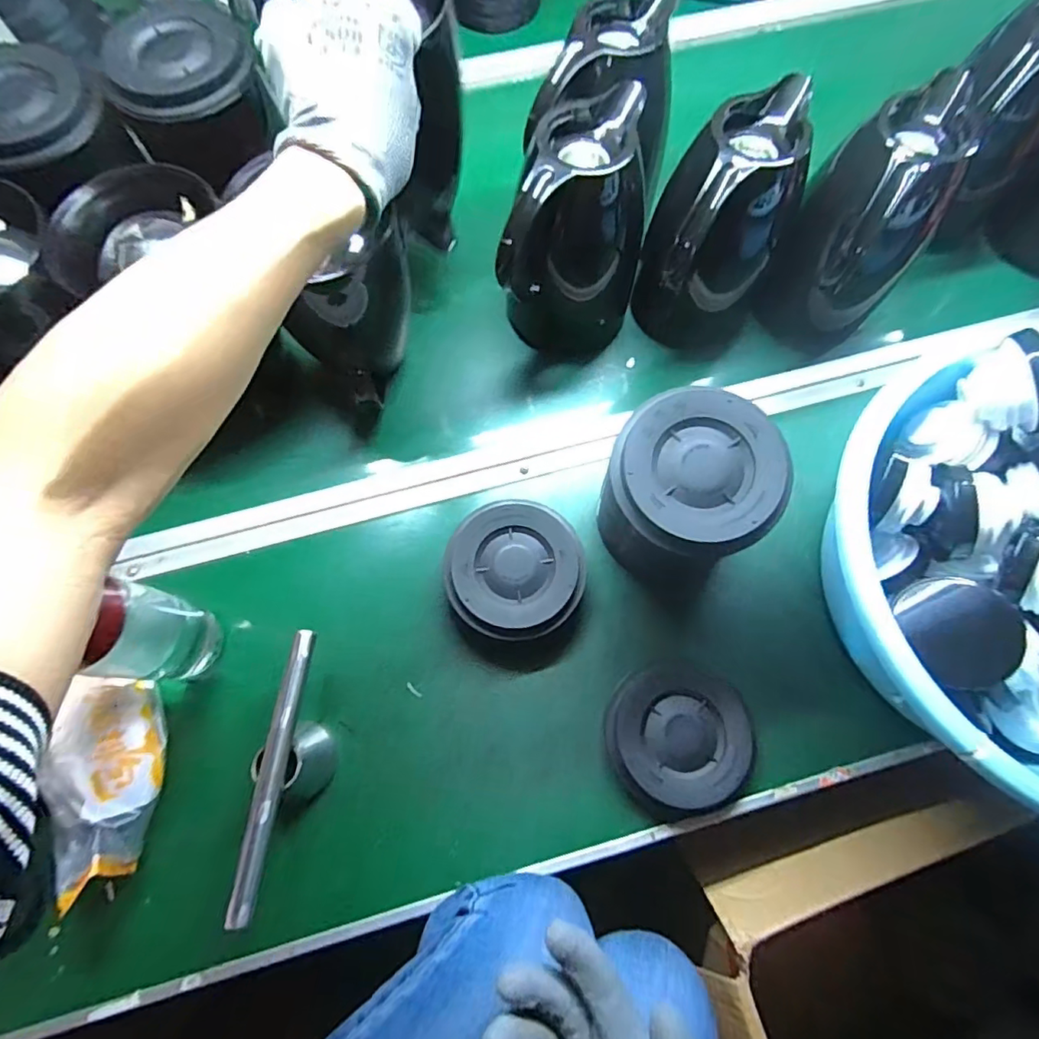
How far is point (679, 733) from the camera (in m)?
0.45
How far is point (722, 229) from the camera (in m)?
0.45
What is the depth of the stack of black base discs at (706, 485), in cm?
45.2
